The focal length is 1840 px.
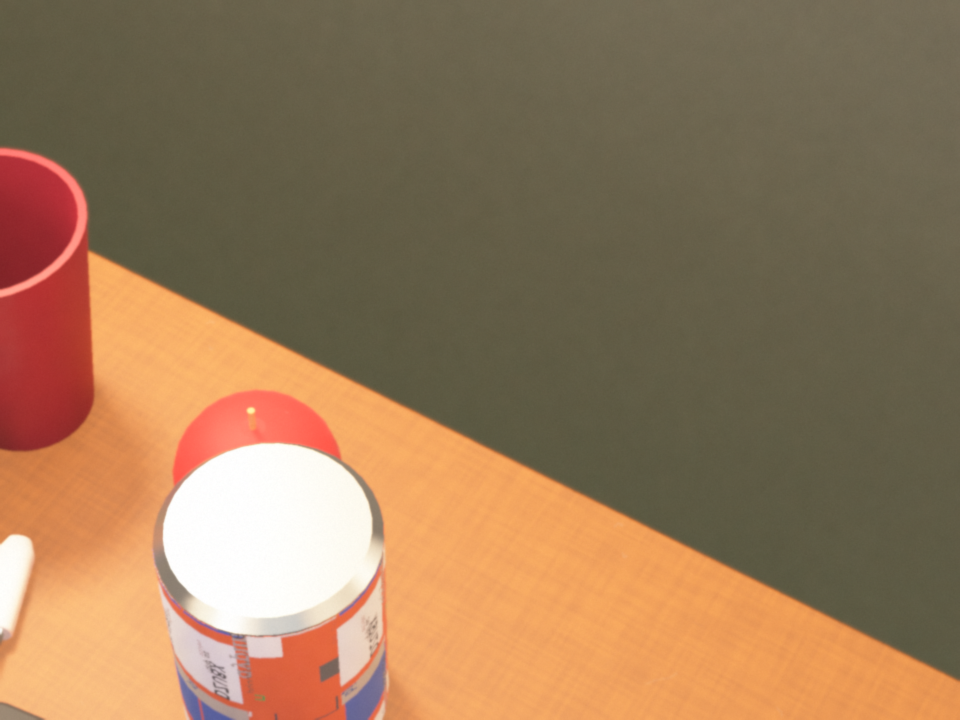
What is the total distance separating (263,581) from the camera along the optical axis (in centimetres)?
57.5

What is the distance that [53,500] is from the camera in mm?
724

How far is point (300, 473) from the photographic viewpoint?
60.1 cm

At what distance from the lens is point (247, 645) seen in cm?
57.3

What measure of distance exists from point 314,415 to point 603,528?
12.3 centimetres

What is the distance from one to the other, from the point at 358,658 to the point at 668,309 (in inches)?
23.74

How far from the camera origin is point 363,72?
117.1 centimetres

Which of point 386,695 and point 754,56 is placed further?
point 754,56

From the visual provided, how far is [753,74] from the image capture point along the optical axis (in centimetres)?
99.9

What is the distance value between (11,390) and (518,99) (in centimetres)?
48.8

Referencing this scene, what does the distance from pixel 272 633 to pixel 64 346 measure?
183 millimetres

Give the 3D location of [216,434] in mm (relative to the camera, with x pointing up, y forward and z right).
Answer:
(-27, 675, -97)

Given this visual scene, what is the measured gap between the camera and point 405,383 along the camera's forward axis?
4.578 ft

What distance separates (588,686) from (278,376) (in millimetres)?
189

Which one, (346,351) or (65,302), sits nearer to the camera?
(65,302)

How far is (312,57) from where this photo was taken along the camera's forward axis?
1.188 metres

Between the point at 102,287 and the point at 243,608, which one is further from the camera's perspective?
the point at 102,287

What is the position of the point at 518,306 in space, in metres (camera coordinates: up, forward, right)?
(0.036, 1.254, 0.026)

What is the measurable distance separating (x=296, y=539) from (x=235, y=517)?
0.071ft

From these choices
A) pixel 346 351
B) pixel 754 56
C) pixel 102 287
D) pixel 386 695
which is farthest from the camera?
pixel 346 351

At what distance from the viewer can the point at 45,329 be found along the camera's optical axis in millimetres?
679

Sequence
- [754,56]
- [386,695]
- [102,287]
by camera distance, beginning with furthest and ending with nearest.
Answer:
[754,56]
[102,287]
[386,695]

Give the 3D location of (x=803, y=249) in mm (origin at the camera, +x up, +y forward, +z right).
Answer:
(64, 1071, 188)
